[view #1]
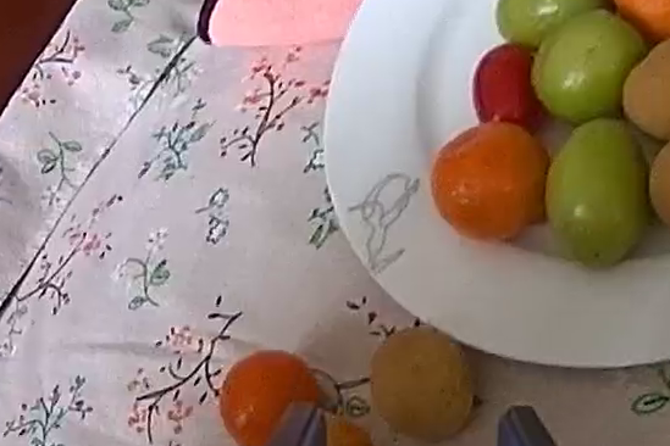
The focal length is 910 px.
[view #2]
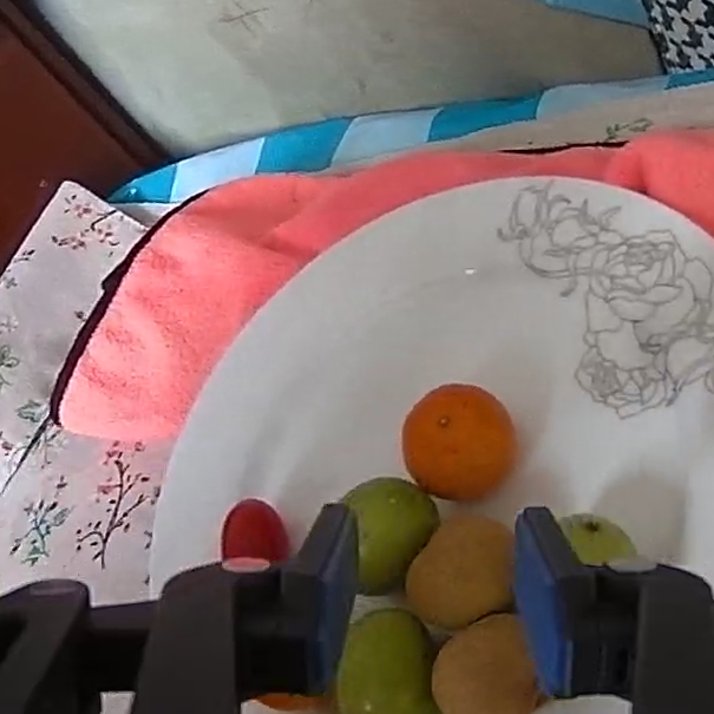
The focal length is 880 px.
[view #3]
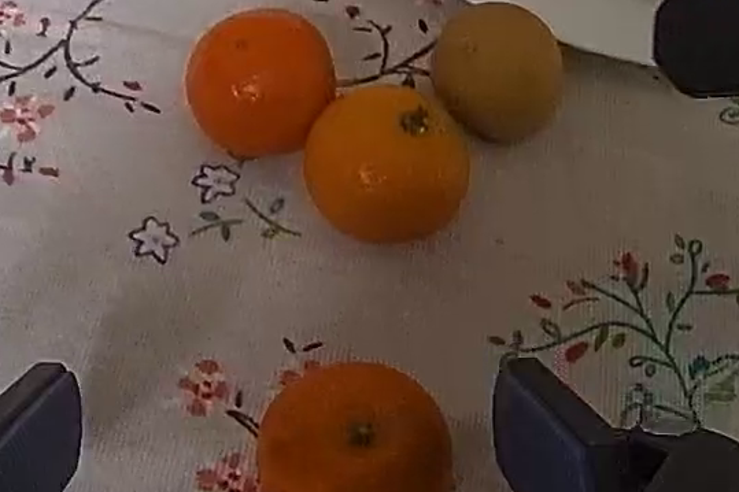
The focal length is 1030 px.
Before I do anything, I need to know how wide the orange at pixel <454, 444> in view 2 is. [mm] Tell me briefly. I'd put it at 31 millimeters.
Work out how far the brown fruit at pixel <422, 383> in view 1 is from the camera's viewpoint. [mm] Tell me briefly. Estimated at 221 millimeters.
